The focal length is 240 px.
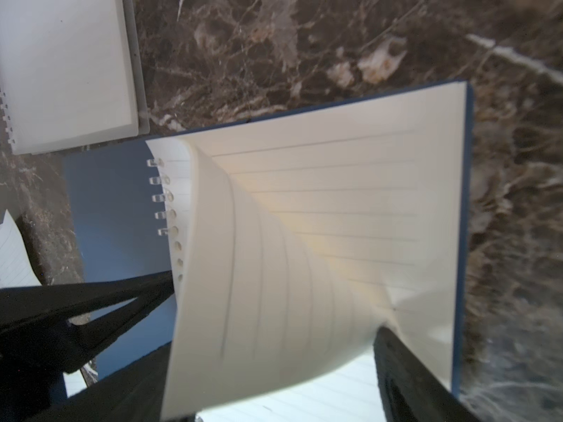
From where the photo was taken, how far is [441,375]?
0.306 ft

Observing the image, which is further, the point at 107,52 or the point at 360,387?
the point at 107,52

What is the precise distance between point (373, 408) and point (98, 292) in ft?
0.49

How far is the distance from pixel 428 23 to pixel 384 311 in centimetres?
10.1

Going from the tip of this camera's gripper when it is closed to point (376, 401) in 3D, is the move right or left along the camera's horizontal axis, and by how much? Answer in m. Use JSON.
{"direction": "right", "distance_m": 0.040}

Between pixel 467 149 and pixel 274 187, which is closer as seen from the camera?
pixel 467 149

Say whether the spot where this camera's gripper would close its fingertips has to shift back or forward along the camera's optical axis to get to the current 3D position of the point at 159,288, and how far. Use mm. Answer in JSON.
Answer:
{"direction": "forward", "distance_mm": 54}

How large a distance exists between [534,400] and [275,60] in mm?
157

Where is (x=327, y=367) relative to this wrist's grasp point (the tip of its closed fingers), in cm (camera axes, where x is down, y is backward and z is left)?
(0.7, 0.3, -1.4)

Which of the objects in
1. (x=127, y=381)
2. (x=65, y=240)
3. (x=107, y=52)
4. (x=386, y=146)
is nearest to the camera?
(x=127, y=381)

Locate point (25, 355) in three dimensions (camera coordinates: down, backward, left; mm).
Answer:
(65, -119, 124)

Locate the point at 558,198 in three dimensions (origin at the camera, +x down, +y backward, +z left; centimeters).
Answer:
(-0.3, -6.9, -8.5)

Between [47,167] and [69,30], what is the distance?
129 millimetres

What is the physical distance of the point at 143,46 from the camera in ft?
0.47

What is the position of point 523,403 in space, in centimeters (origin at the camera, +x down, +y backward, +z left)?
(6.5, -8.2, -8.7)

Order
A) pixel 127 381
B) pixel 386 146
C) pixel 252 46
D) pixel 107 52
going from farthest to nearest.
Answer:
pixel 107 52 → pixel 252 46 → pixel 386 146 → pixel 127 381

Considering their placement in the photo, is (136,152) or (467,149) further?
(136,152)

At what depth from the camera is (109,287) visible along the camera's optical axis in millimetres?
133

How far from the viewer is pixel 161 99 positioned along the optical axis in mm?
145

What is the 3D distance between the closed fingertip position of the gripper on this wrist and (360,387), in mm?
46

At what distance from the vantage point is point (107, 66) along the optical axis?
159mm

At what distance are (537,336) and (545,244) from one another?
0.03 meters

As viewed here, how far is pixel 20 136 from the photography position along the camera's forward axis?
23.8 centimetres

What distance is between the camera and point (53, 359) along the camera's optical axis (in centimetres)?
13.1

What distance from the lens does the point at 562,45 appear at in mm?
64

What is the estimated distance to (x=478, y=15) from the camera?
0.234 feet

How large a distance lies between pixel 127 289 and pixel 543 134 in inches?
7.46
